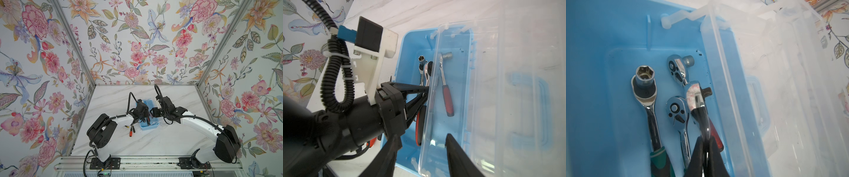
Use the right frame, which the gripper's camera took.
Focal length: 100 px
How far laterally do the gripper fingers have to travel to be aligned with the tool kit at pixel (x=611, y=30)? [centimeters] Left by 8.8cm
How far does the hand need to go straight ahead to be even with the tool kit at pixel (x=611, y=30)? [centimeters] 4.5cm
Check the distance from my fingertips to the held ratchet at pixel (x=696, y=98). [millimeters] 43mm
